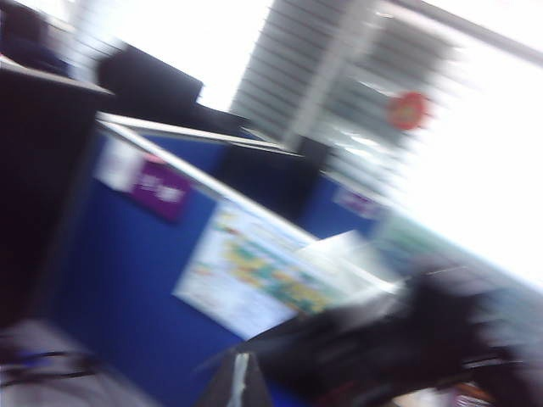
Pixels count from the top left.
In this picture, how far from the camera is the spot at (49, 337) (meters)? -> 0.776 m
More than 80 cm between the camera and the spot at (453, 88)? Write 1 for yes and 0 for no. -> 1
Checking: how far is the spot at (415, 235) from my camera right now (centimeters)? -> 186.9 cm
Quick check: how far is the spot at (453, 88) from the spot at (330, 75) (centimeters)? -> 57.6 cm
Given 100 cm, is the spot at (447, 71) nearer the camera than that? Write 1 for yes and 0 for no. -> 0
